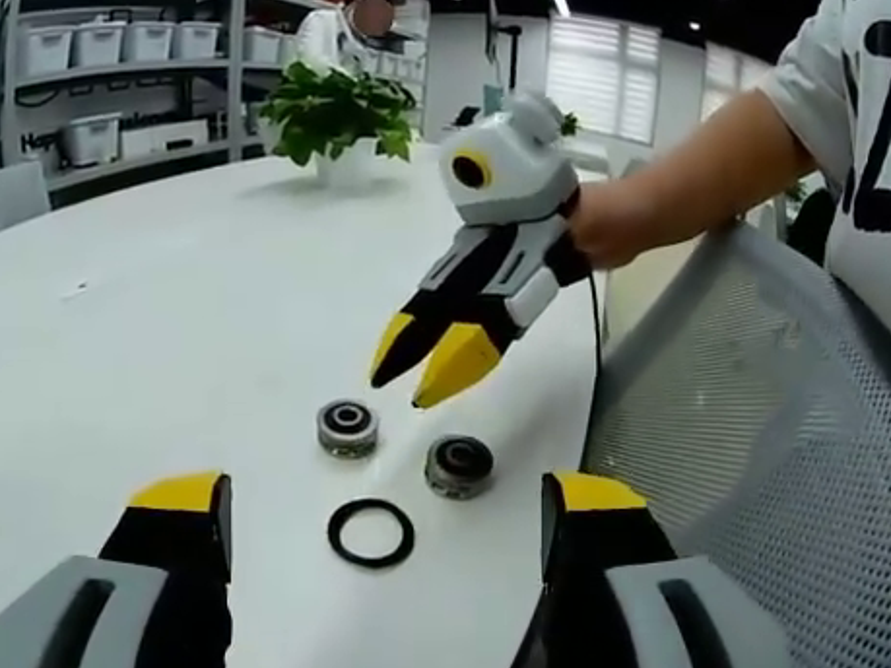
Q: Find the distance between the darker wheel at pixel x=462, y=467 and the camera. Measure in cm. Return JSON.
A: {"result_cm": 23.2}
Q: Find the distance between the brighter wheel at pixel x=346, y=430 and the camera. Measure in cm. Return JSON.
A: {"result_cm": 25.5}
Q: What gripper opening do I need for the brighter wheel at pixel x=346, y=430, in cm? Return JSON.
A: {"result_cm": 3.9}
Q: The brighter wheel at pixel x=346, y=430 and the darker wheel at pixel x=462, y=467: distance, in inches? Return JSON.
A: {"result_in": 3.1}
